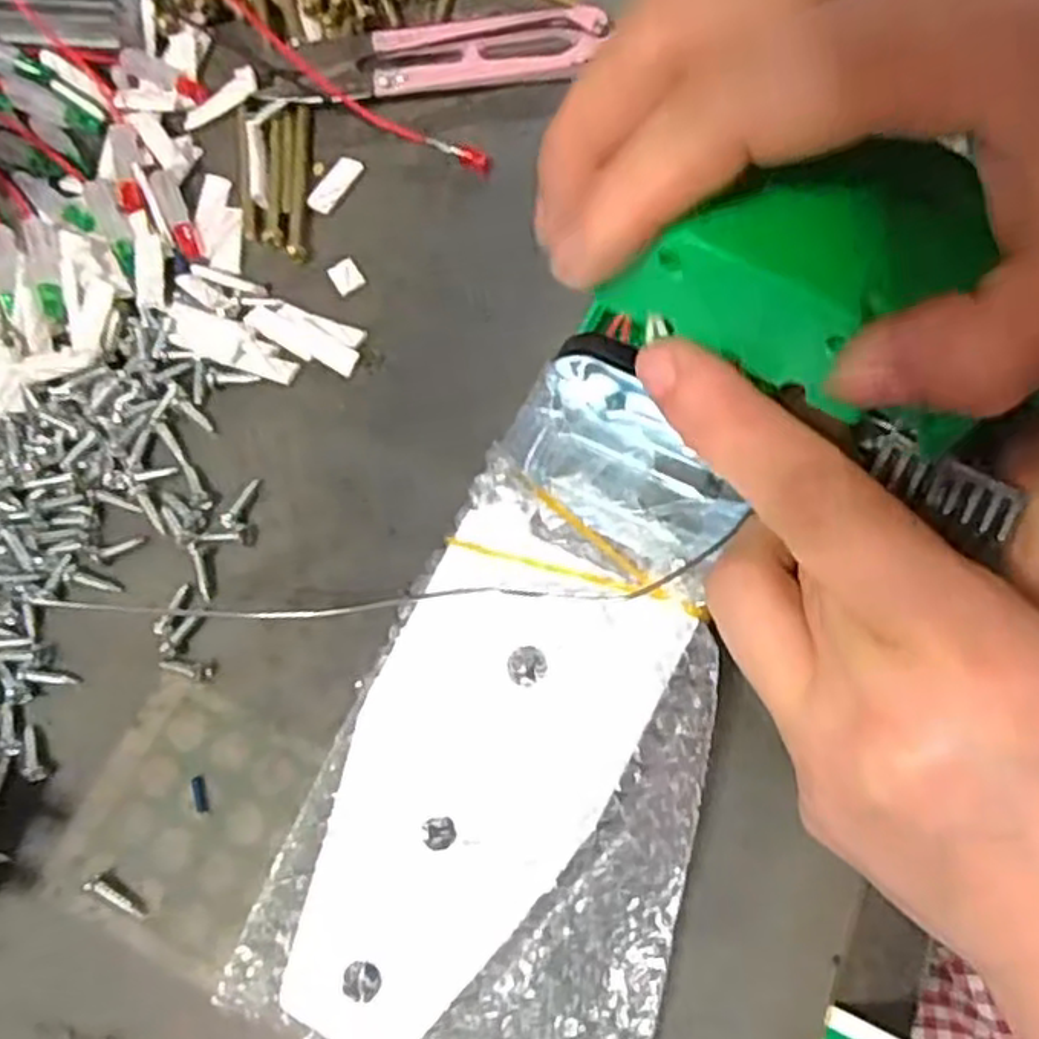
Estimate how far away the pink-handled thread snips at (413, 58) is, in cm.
26.5
